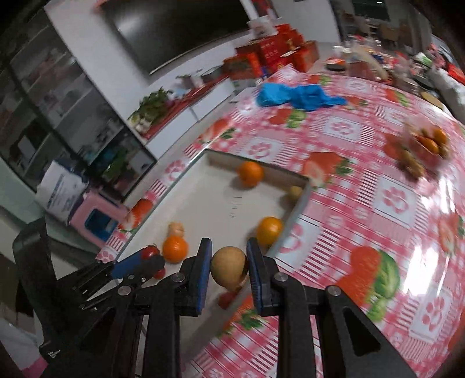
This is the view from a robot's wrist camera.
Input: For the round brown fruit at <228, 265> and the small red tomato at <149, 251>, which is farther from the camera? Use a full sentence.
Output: In this photo, of the round brown fruit at <228, 265> and the small red tomato at <149, 251>, the more distant one is the small red tomato.
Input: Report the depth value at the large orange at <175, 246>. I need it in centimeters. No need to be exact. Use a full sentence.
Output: The estimated depth of the large orange at <175, 246> from the camera is 23 cm.
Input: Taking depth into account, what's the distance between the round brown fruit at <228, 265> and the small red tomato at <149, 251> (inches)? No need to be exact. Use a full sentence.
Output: The Euclidean distance from the round brown fruit at <228, 265> to the small red tomato at <149, 251> measures 5 in.
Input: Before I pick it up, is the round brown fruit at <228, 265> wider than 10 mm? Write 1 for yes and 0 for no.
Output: 1
